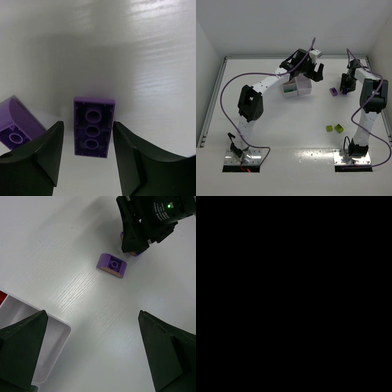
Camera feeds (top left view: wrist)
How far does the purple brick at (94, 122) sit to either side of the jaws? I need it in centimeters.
right by 0.5
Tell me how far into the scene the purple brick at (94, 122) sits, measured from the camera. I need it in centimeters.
13.6
